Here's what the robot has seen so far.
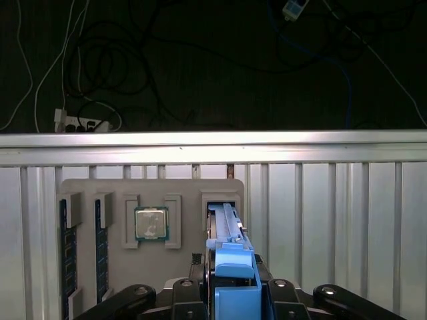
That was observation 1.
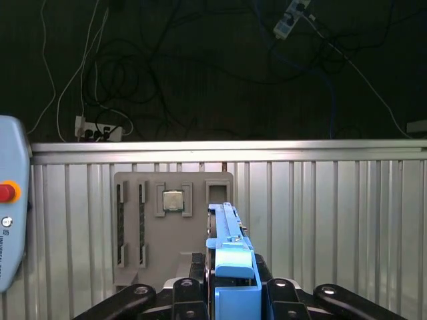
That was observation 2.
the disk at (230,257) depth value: 12.6 cm
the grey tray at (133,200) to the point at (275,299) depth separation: 35.6 cm
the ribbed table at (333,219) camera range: 47.7 cm
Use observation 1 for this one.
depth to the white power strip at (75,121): 112.8 cm
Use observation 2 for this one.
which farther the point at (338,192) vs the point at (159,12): The point at (159,12)
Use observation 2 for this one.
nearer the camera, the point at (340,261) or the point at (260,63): The point at (340,261)
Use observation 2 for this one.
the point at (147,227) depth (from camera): 45.9 cm
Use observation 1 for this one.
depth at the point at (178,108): 112.7 cm
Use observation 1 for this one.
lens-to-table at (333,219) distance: 31.2 cm
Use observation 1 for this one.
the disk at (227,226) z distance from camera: 18.6 cm
